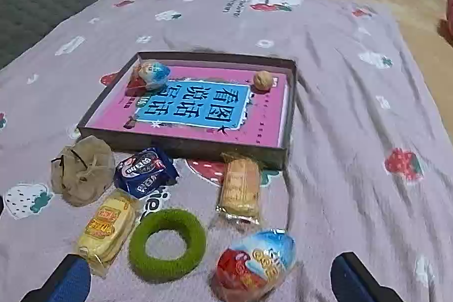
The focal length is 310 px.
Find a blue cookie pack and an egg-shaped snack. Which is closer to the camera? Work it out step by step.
Blue cookie pack: at (146, 173), depth ≈ 36.4 cm
Egg-shaped snack: at (151, 73), depth ≈ 48.9 cm
Depths: 36.4 < 48.9
Answer: blue cookie pack
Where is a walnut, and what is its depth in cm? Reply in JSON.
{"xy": [263, 81], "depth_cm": 47.7}
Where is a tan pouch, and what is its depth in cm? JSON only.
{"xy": [82, 170], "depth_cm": 36.3}
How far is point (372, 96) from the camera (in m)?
0.461
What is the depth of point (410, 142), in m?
0.386
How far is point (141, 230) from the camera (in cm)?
30.7
